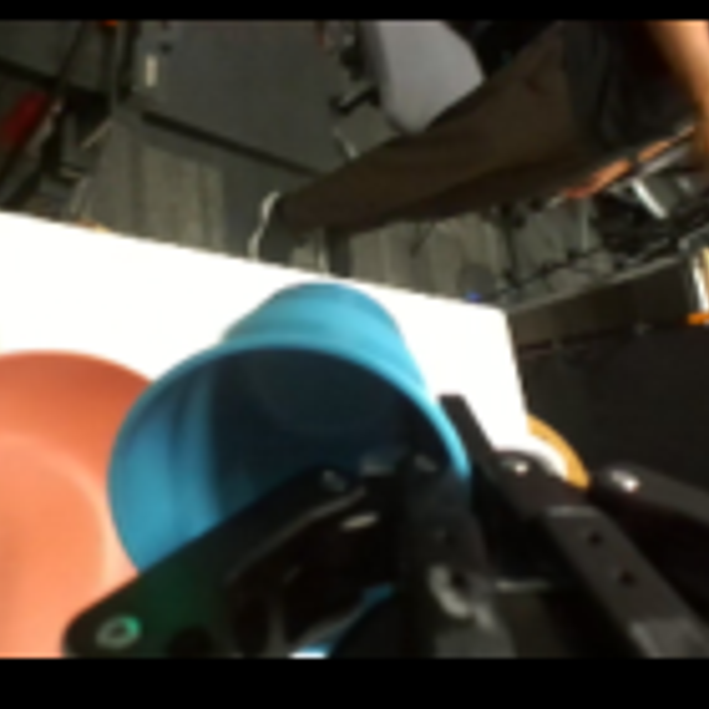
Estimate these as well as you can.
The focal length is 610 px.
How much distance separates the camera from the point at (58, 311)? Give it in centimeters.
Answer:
32.3 centimetres
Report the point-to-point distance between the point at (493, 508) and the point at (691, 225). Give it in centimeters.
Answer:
326.9 centimetres
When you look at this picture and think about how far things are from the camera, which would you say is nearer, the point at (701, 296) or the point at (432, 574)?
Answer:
the point at (432, 574)
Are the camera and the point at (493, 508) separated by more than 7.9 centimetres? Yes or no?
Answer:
yes
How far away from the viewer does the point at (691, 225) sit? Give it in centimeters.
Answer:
292.0 centimetres
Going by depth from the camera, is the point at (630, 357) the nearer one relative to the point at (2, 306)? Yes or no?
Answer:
no
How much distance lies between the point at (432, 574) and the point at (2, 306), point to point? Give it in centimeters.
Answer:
29.3 centimetres
